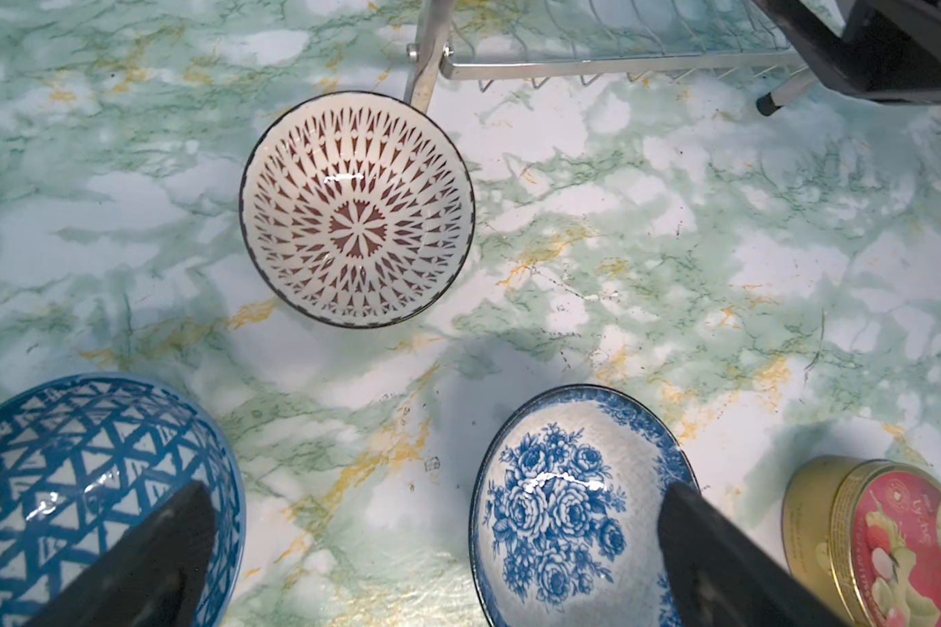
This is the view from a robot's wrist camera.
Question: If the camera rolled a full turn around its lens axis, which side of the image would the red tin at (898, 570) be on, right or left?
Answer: right

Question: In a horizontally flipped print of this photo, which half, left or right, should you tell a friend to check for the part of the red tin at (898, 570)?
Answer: left

